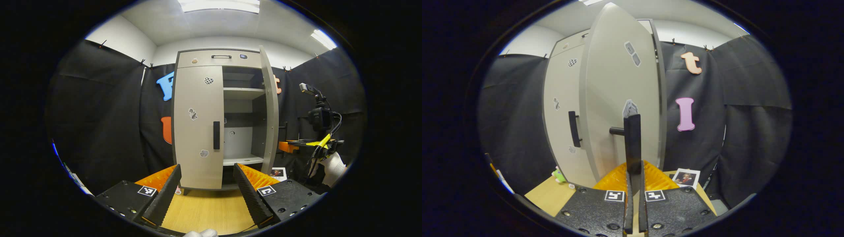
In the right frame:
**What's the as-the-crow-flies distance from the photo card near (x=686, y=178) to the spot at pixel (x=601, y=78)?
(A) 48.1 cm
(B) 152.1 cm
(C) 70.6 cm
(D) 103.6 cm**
(C)

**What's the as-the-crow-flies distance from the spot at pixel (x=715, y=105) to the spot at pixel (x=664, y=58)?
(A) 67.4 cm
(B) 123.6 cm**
(A)

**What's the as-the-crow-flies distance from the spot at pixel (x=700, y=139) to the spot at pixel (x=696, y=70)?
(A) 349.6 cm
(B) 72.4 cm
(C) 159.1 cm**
(B)

